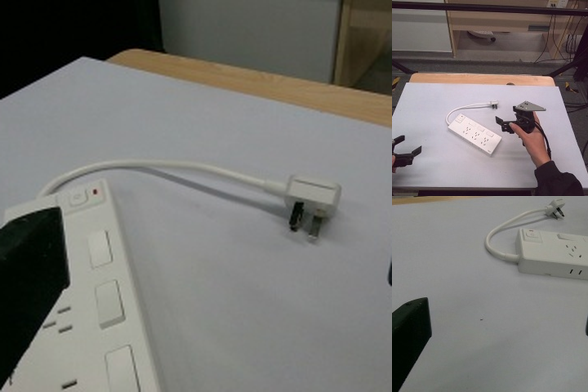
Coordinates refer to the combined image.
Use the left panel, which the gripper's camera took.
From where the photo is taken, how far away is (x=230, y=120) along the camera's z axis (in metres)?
0.376

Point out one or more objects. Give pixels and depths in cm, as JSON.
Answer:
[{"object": "plug", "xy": [311, 199], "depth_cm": 23.6}]

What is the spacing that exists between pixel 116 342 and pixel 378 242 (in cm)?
17.9

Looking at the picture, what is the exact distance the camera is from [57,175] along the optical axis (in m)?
0.348

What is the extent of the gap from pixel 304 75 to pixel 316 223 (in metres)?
1.325

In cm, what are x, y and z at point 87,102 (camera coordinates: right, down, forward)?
(-14.0, -12.1, 45.7)

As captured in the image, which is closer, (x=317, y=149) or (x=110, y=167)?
(x=317, y=149)

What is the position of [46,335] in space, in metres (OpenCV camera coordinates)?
(-0.082, 0.077, 0.195)

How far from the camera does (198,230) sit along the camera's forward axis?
0.269m

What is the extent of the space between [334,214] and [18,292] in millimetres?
235

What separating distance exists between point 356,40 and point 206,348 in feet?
4.995

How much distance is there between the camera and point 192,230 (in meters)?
0.270

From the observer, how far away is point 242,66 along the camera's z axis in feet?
4.913

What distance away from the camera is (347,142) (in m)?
0.322

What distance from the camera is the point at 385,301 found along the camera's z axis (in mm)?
208

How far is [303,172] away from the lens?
300 millimetres

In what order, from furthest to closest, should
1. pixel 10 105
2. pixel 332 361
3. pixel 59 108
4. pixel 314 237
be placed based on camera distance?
pixel 10 105, pixel 59 108, pixel 314 237, pixel 332 361

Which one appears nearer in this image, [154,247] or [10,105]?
[154,247]
